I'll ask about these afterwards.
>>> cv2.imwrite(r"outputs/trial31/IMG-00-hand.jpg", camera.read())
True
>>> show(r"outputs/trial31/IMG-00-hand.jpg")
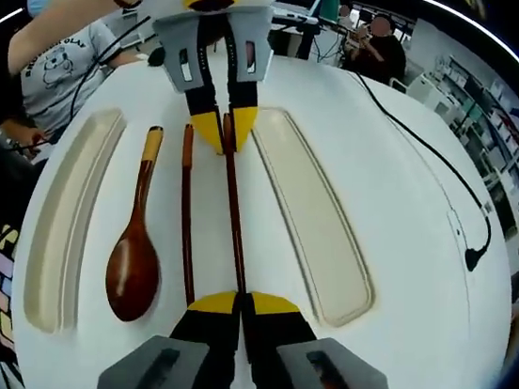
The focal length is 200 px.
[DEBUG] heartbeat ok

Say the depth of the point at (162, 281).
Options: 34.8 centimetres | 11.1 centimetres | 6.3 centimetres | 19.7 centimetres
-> 11.1 centimetres
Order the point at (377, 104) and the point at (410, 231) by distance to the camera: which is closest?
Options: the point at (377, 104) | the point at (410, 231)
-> the point at (410, 231)
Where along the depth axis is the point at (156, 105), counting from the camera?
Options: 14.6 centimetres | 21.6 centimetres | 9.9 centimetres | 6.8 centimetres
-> 21.6 centimetres
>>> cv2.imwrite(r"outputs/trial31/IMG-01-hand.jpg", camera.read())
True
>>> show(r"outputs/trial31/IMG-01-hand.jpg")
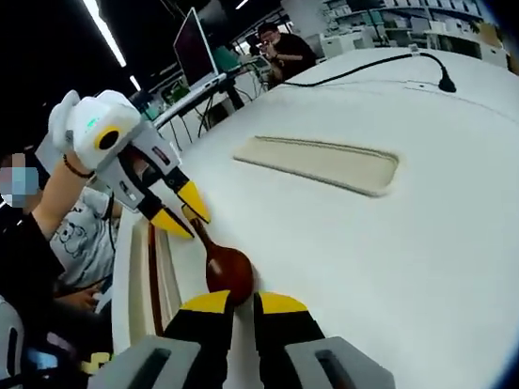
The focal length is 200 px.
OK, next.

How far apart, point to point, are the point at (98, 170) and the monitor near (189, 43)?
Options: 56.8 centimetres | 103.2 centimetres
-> 56.8 centimetres
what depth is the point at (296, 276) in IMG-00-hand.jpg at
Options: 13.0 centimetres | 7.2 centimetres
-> 13.0 centimetres
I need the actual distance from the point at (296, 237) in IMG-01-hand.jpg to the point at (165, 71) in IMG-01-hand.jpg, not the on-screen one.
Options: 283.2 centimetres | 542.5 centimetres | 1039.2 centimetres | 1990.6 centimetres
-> 542.5 centimetres
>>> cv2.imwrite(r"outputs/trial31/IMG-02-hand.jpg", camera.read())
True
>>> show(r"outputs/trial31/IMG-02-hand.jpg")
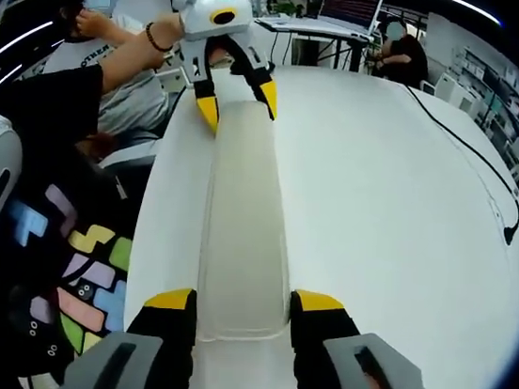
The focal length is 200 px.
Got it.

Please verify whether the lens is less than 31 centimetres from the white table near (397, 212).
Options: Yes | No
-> Yes
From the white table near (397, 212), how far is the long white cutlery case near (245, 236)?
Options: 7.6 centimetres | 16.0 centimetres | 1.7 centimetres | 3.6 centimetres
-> 16.0 centimetres
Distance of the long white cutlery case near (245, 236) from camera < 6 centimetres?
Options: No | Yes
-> No
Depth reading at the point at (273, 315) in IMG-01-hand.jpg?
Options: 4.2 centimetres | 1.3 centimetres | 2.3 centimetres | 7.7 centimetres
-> 7.7 centimetres
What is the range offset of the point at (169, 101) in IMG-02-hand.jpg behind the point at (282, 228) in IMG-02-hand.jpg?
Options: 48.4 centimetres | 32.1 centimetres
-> 48.4 centimetres
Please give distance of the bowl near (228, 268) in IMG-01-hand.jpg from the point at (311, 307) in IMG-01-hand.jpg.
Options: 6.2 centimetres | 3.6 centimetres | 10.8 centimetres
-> 6.2 centimetres
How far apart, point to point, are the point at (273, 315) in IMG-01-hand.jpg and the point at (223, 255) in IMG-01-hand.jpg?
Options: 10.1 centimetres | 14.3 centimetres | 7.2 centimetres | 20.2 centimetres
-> 7.2 centimetres
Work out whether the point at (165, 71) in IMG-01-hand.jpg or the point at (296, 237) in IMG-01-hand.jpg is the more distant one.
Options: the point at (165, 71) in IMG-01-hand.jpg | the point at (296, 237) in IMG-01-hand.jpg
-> the point at (165, 71) in IMG-01-hand.jpg
